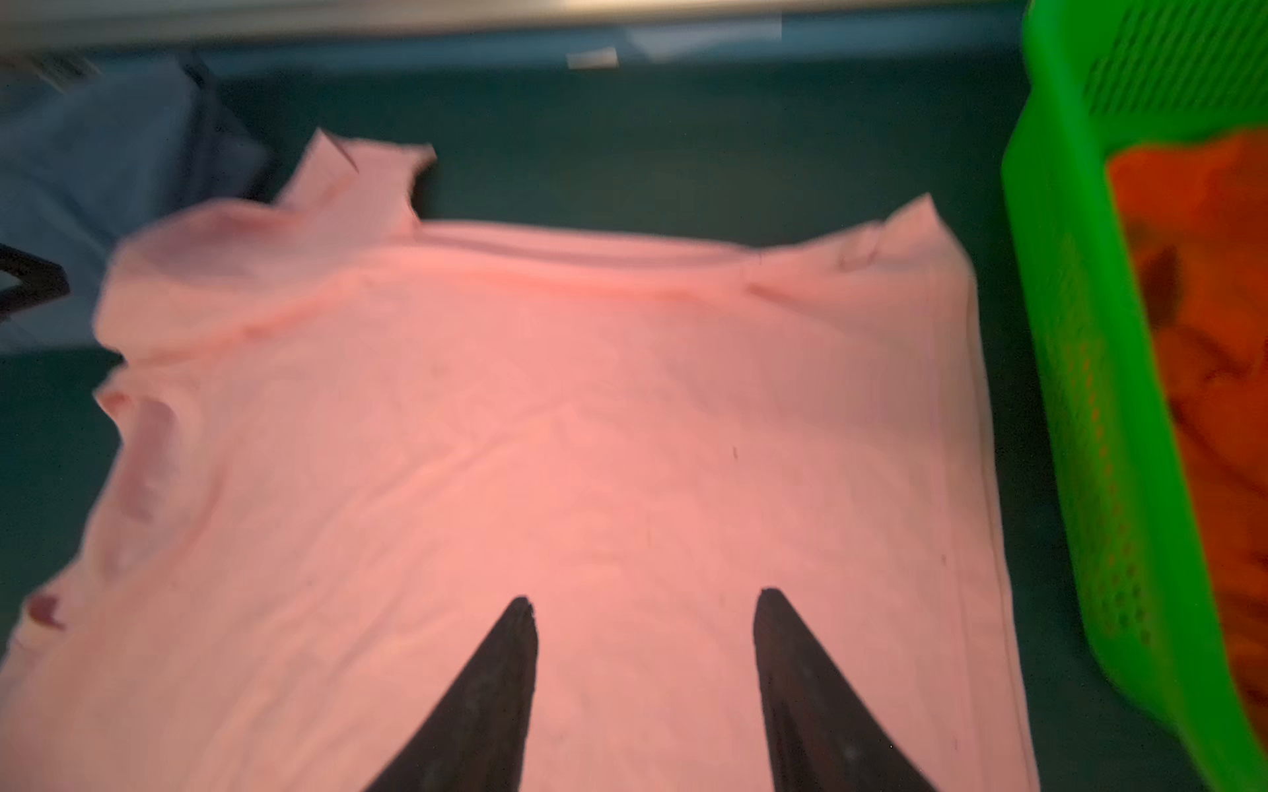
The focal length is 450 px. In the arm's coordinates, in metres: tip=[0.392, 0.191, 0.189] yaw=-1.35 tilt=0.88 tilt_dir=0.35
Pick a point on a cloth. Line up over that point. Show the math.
Cloth: pixel (433, 419)
Spot straight below the gripper: (679, 595)
Gap right in the image: about -0.163 m
Gap up in the image: about 0.104 m
Image right, in the arm's axes = (cos(yaw), sin(yaw)) = (cos(-1.35), sin(-1.35)) = (0.219, -0.976)
Image up, in the arm's axes = (-sin(yaw), cos(yaw)) = (0.976, 0.219)
Move = gap right * image right + gap up * image up = -0.163 * (0.219, -0.976) + 0.104 * (0.976, 0.219) = (0.066, 0.182) m
New position = tip + move = (0.392, 0.191) + (0.066, 0.182) = (0.458, 0.373) m
Length of the move = sqrt(0.066^2 + 0.182^2) = 0.194 m
Already lined up (within 0.02 m)? 0.194 >= 0.02, so no
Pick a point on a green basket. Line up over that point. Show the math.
Green basket: pixel (1142, 70)
Spot straight below the gripper: (679, 595)
Gap right in the image: about 0.288 m
Gap up in the image: about 0.260 m
Image right, in the arm's axes = (cos(yaw), sin(yaw)) = (cos(-1.35), sin(-1.35)) = (0.219, -0.976)
Image up, in the arm's axes = (-sin(yaw), cos(yaw)) = (0.976, 0.219)
Move = gap right * image right + gap up * image up = 0.288 * (0.219, -0.976) + 0.260 * (0.976, 0.219) = (0.317, -0.224) m
New position = tip + move = (0.392, 0.191) + (0.317, -0.224) = (0.709, -0.033) m
Length of the move = sqrt(0.317^2 + (-0.224)^2) = 0.388 m
Already lined up (within 0.02 m)? 0.388 >= 0.02, so no
